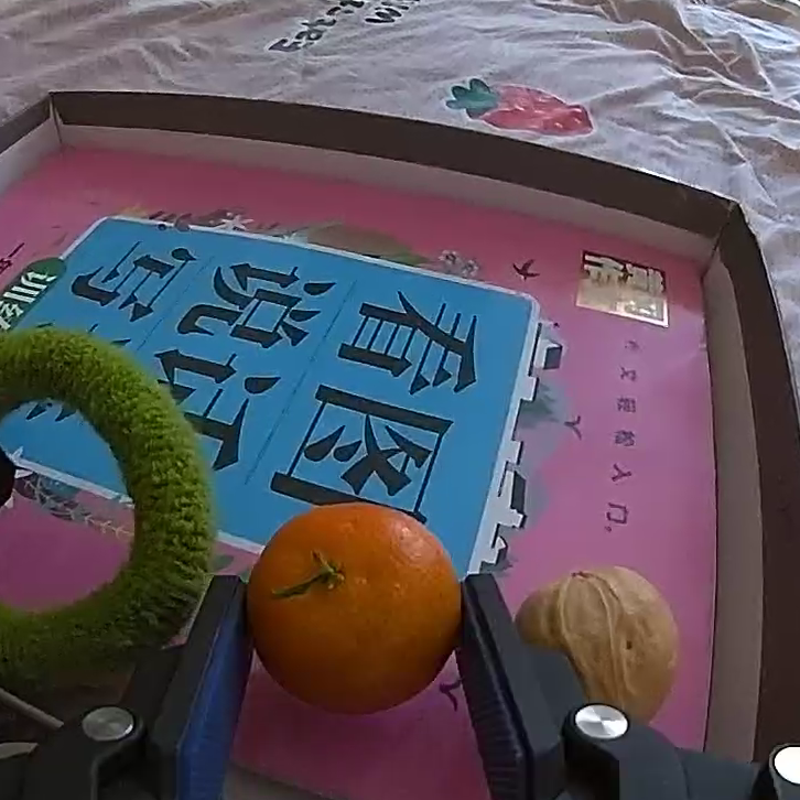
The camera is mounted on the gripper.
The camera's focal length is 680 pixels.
If I poke the left side of the walnut, as seen in the image, does it move closer to the orange seen at (354, 604)? Format: JSON
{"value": "no"}

Suppose each object is pasted where the other one was. Is the orange seen at (354, 604) now to the right or left of the walnut? Format: JSON
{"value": "right"}

